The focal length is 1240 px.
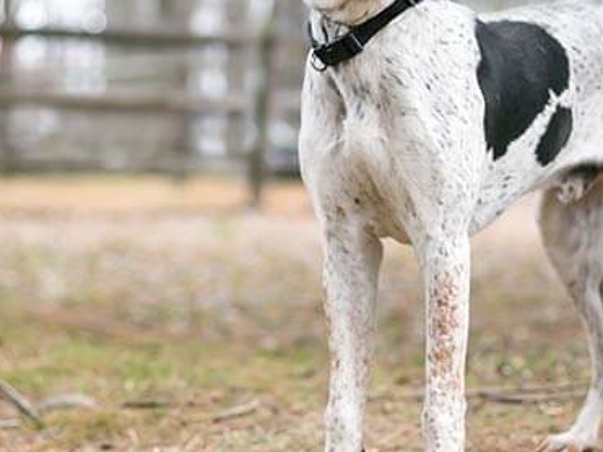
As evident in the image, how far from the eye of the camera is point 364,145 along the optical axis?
137 inches

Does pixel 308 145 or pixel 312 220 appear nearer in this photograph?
pixel 308 145

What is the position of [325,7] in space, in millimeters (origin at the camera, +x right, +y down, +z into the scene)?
(69, -617, 3491)

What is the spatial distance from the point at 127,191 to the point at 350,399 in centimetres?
1227

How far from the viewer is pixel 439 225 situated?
11.5ft

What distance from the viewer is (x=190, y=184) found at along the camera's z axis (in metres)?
17.1

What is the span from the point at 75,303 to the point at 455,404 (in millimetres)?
4365

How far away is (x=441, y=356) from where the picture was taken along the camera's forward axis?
3.51 meters

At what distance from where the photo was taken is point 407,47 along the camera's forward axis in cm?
350

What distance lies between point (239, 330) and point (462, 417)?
11.6 ft

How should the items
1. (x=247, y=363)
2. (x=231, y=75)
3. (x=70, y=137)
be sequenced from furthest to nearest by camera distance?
(x=70, y=137)
(x=231, y=75)
(x=247, y=363)

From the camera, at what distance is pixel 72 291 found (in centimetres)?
786

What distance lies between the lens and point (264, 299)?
7.87m

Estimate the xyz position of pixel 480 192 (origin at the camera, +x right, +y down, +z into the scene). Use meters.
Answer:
(0.54, -0.10, 3.75)

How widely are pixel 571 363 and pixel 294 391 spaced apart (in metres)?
1.40

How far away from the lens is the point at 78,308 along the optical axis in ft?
24.1

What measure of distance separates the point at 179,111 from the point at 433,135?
10480 mm

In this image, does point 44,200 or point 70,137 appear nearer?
point 44,200

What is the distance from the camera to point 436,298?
3527mm

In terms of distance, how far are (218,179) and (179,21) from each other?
319 centimetres

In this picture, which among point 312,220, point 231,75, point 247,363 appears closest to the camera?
point 247,363

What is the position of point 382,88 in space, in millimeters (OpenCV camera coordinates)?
(227, -384, 3460)

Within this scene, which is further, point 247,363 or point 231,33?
point 231,33
